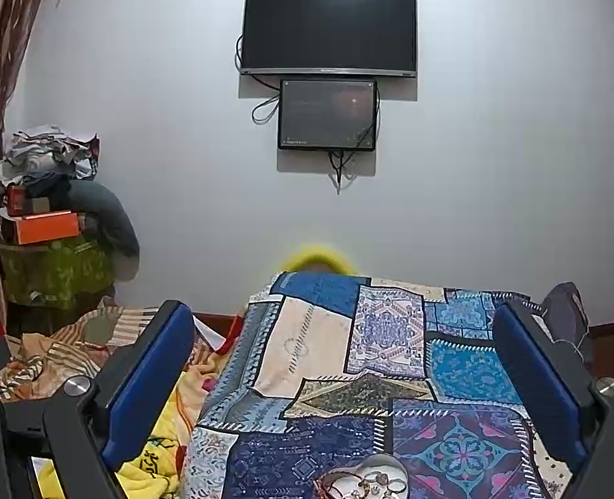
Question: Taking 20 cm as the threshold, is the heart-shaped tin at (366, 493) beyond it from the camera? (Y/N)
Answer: Y

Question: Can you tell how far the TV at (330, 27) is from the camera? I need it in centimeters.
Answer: ~140.4 cm

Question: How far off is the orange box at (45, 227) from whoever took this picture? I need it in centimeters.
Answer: ~128.7 cm

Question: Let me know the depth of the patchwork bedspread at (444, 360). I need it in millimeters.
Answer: ~791 mm

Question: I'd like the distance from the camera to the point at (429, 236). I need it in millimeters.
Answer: ~1646 mm

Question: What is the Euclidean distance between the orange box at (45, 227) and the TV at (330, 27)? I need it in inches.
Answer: ~55.6 in

